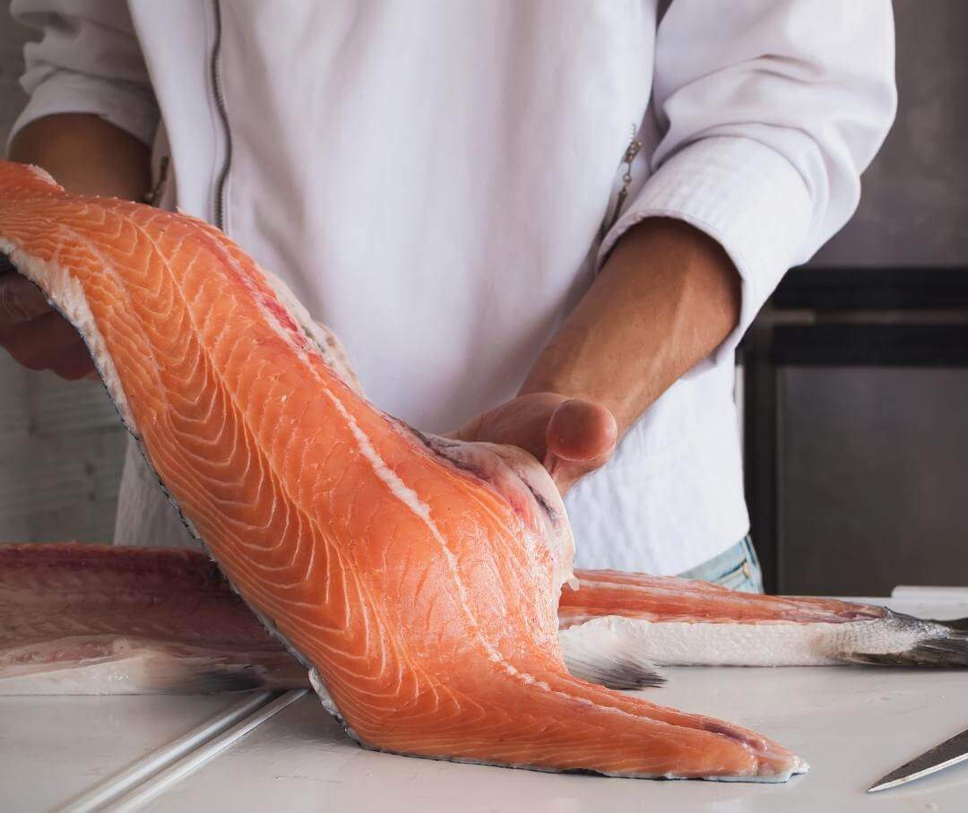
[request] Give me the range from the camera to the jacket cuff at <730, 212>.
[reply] 111.9 cm
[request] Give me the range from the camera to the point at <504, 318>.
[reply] 119.5 cm
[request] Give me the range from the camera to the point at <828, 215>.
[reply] 127.3 cm
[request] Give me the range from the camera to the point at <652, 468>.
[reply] 119.0 cm
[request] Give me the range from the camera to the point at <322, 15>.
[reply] 118.3 cm
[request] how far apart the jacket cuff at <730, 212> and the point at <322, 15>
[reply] 31.1 cm
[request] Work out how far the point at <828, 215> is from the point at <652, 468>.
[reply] 24.3 cm
